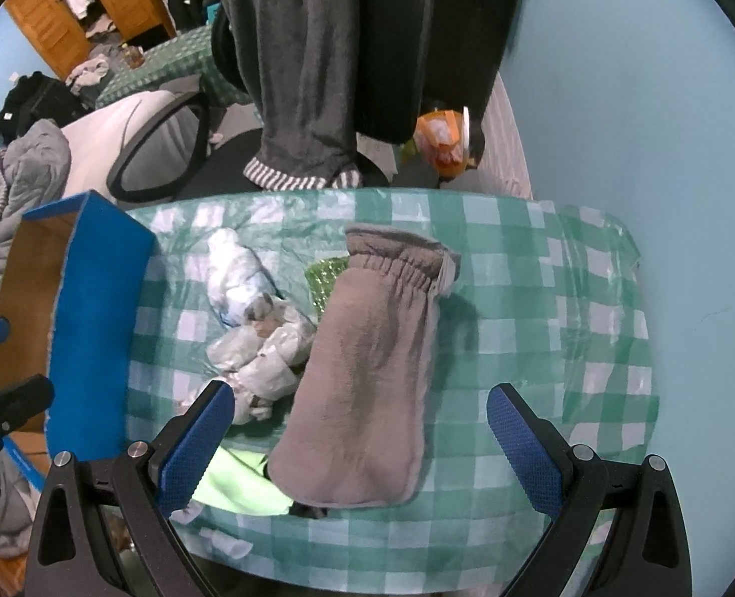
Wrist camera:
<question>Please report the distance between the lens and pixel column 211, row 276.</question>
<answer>It's about 23.1 cm away.</answer>
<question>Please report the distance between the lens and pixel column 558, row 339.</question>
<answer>It's about 24.1 cm away.</answer>
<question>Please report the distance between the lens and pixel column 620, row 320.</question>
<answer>It's about 23.5 cm away.</answer>
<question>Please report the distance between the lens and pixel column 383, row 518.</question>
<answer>It's about 21.3 cm away.</answer>
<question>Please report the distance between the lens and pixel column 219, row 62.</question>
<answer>It's about 42.7 cm away.</answer>
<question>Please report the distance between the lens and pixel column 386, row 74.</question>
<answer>It's about 35.0 cm away.</answer>
